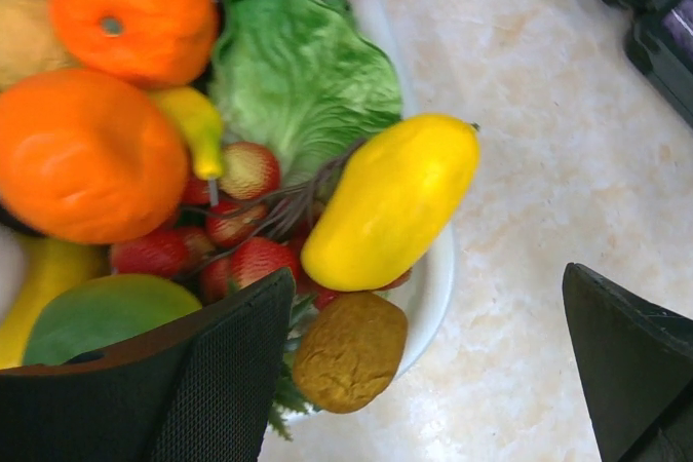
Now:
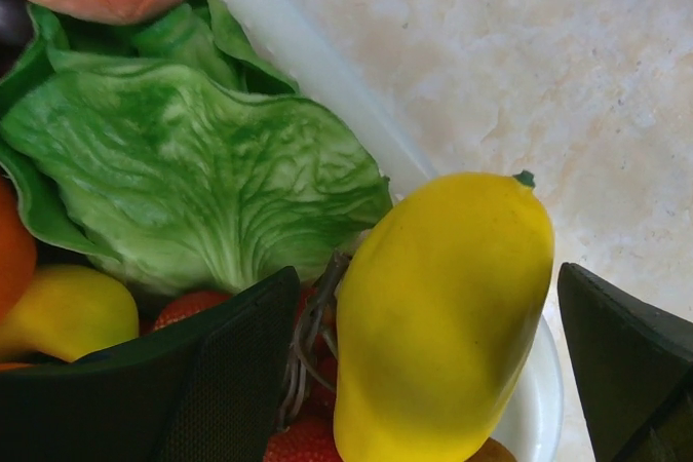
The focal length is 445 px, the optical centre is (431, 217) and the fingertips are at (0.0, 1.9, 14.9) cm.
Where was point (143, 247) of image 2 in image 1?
[248, 102]
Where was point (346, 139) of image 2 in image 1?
[394, 83]
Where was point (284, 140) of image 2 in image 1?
[363, 71]
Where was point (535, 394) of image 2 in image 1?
[439, 270]
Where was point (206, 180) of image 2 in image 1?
[311, 75]
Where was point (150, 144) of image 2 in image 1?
[300, 42]
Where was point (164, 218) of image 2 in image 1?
[273, 88]
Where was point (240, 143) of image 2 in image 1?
[343, 61]
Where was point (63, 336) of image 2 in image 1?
[187, 116]
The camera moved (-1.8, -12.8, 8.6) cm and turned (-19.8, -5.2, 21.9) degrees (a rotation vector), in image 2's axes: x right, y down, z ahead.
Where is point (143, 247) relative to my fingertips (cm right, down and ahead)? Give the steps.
Match in image 1: (248, 102)
Lens distortion: small
Without the rotation = (248, 102) rotated by (19.8, 5.2, -21.9) degrees = (210, 10)
Disparity in y = 10 - 247 = -237 px
Pixels from centre = 10 - 217 = -207 px
Depth = (focal length * move down - pixels from centre * move ahead) / disparity = (445 * (-12.8) - (-207) * 8.6) / (-237) = (-5696 - (-1780.2)) / (-237) = -3915.8 / (-237) = 16.5 cm
Right of the camera = (x - centre x) * depth / focal length = (143 - 431) * 16.5 / 445 = -10.7 cm
Down from the camera = (y - centre y) * depth / focal length = (247 - 217) * 16.5 / 445 = 1.1 cm
From the fingertips = (right, down, depth) - fingertips = (-10.7, 1.1, 16.5) - (0.0, 1.9, 14.9) = (-10.7, -0.8, 1.6) cm
Between the fingers? no
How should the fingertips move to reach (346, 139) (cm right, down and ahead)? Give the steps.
Match in image 1: (394, 83)
Lens distortion: small
Without the rotation = (394, 83) rotated by (19.8, 5.2, -21.9) degrees = (343, -85)
Disparity in y = -85 - 139 = -224 px
Pixels from centre = -85 - 217 = -302 px
Depth = (focal length * move down - pixels from centre * move ahead) / disparity = (445 * (-12.8) - (-302) * 8.6) / (-224) = (-5696 - (-2597.2)) / (-224) = -3098.8 / (-224) = 13.8 cm
Right of the camera = (x - centre x) * depth / focal length = (346 - 431) * 13.8 / 445 = -2.6 cm
Down from the camera = (y - centre y) * depth / focal length = (139 - 217) * 13.8 / 445 = -2.4 cm
From the fingertips = (right, down, depth) - fingertips = (-2.6, -2.4, 13.8) - (0.0, 1.9, 14.9) = (-2.6, -4.3, -1.1) cm
Between the fingers? no
